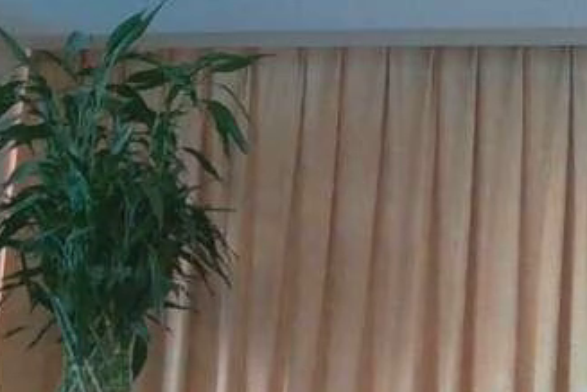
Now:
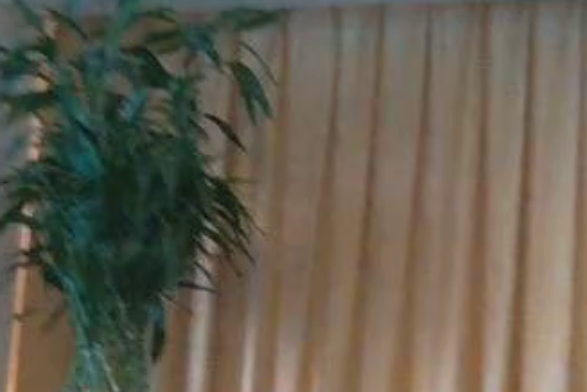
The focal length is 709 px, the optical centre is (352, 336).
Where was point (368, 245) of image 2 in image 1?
[332, 267]
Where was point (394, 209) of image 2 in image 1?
[355, 234]
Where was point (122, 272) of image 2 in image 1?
[109, 292]
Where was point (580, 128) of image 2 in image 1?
[523, 164]
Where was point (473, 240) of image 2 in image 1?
[428, 263]
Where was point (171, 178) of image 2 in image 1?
[158, 206]
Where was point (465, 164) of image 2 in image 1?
[421, 194]
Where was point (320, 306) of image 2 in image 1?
[287, 324]
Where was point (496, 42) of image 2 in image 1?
[447, 84]
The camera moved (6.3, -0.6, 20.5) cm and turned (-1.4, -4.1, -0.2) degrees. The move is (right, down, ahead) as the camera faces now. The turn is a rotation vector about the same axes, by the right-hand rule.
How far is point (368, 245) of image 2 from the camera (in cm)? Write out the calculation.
Match in image 1: (332, 267)
Lens distortion: small
Without the rotation = (332, 267) rotated by (1.4, 4.1, 0.2) degrees = (383, 249)
Shift in x = 383 − 368 = 15 px
Pixels from centre = 383 − 352 = 31 px
Depth = (focal length × move right − pixels from centre × move ahead) ÷ shift = (709 × 6.3 − 31 × 20.5) ÷ 15 = (4466.7 − 635.5) ÷ 15 = 3831.2 ÷ 15 = 255.4 cm
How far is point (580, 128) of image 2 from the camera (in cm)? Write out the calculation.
Match in image 1: (523, 164)
Lens distortion: small
Without the rotation = (523, 164) rotated by (1.4, 4.1, 0.2) degrees = (580, 143)
Shift in y = 143 − 128 = 15 px
Pixels from centre = 143 − 336 = -193 px
Depth = (focal length × move down − pixels from centre × move ahead) ÷ shift = (709 × (-0.6) − (-193) × 20.5) ÷ 15 = (-425.4 − (-3956.5)) ÷ 15 = 3531.1 ÷ 15 = 235.4 cm
